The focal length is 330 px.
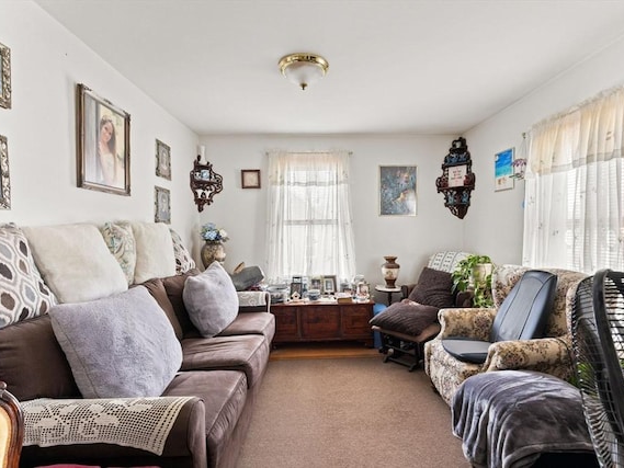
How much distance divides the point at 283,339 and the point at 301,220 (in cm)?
138

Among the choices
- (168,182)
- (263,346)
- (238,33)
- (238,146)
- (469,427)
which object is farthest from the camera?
(238,146)

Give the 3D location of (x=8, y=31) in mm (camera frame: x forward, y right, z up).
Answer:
(1558, -1376, 921)

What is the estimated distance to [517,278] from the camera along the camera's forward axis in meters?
2.40

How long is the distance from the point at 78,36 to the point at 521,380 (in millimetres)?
3054

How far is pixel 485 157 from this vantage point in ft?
11.8

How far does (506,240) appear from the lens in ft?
10.5

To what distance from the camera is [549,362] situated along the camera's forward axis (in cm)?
182

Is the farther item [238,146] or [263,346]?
[238,146]

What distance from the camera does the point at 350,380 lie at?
284 centimetres

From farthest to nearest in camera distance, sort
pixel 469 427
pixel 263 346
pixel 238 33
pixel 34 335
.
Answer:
pixel 263 346 → pixel 238 33 → pixel 469 427 → pixel 34 335

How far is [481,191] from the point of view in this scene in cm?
369

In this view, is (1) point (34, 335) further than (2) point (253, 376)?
No

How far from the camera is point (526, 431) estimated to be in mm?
1321

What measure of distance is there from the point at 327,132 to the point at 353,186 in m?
0.73

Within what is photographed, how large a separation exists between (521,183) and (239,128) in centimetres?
293

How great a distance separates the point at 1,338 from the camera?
3.98 ft

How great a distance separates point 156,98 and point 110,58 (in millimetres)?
675

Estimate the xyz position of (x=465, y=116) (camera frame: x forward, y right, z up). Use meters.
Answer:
(3.44, 1.60, 1.22)

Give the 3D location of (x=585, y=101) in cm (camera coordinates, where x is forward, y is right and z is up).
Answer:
(216, 180, 88)

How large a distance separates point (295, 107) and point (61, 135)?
1.86m

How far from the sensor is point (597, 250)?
2049mm

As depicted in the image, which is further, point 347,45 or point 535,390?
point 347,45
